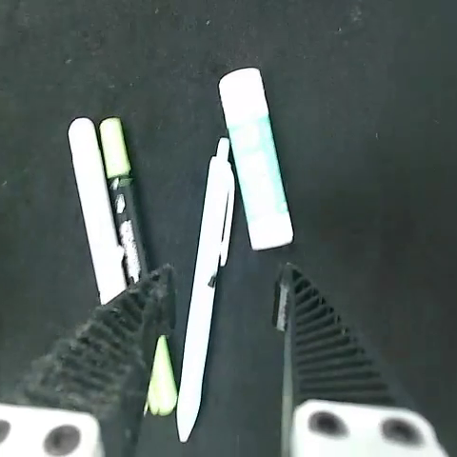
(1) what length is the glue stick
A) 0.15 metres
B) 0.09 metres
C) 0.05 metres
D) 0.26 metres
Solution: B) 0.09 metres
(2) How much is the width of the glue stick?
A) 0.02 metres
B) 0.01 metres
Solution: A) 0.02 metres
